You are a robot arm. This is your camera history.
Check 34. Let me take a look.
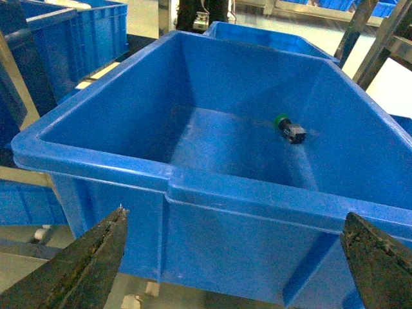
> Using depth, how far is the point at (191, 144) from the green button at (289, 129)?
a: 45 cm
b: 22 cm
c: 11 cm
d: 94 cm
b
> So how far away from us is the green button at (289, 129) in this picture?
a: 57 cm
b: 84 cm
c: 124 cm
a
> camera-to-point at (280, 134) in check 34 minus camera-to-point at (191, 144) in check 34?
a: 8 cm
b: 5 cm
a
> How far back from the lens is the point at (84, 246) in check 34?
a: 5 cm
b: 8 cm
b
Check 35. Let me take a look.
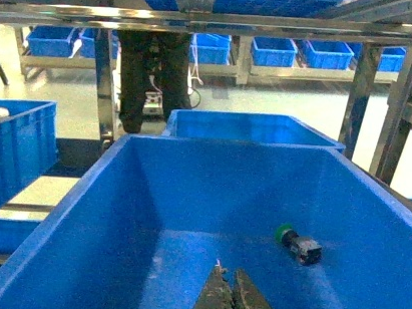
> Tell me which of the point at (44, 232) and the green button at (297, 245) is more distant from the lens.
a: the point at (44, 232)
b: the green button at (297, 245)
b
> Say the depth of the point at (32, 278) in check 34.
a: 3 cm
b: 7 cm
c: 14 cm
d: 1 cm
b
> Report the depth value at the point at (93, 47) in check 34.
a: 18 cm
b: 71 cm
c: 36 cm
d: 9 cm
b
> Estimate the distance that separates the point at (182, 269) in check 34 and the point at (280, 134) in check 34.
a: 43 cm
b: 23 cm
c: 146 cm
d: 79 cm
a
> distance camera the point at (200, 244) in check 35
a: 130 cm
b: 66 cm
b
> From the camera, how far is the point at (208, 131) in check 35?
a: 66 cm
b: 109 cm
b
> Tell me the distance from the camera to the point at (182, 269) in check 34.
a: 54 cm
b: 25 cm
b
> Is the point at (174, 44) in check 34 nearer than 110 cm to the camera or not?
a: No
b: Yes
b
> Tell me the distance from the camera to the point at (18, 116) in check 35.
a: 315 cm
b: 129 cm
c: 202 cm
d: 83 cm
d
